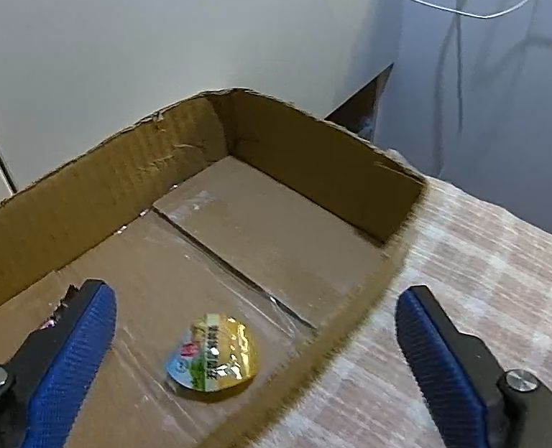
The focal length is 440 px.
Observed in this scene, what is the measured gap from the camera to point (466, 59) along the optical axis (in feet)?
2.032

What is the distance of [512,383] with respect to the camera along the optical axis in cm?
7.5

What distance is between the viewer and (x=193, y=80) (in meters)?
0.365

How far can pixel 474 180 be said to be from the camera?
74.5 centimetres

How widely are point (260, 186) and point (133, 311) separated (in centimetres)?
12.4

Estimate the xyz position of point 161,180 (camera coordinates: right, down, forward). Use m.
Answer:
(-0.078, -0.029, 0.296)

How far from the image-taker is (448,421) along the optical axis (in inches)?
3.19

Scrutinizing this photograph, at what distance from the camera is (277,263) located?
0.264m

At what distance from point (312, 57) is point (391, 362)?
0.385m

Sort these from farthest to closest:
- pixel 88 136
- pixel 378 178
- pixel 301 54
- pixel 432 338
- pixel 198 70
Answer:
pixel 301 54 > pixel 198 70 > pixel 88 136 > pixel 378 178 > pixel 432 338

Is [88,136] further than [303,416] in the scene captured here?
Yes

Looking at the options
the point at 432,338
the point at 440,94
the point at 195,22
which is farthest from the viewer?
the point at 440,94

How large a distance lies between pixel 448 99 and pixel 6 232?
677 millimetres

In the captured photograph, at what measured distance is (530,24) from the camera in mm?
515

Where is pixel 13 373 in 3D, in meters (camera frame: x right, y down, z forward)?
(-0.052, 0.032, 0.074)

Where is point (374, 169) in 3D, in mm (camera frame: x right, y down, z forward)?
(57, -30, 248)

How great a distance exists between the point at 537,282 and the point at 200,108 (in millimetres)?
256

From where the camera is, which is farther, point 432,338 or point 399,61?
point 399,61

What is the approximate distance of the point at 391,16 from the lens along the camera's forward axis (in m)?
0.614

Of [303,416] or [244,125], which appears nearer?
[303,416]

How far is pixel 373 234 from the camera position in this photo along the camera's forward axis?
274mm

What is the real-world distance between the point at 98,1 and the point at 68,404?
26.3cm

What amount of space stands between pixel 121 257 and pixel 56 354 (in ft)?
0.636
